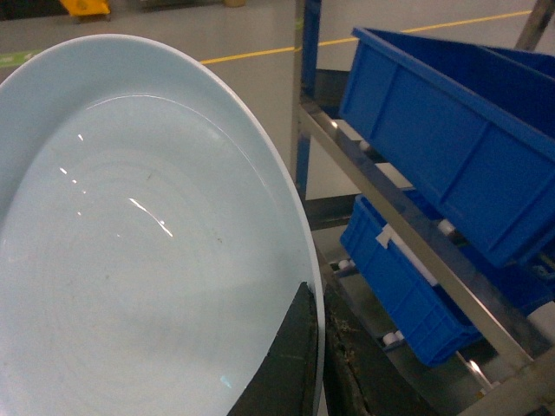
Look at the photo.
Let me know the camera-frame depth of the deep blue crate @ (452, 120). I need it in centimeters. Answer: 49.1
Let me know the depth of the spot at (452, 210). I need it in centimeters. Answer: 52.1
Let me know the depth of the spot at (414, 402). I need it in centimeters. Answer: 6.1
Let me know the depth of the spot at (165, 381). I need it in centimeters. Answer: 12.2
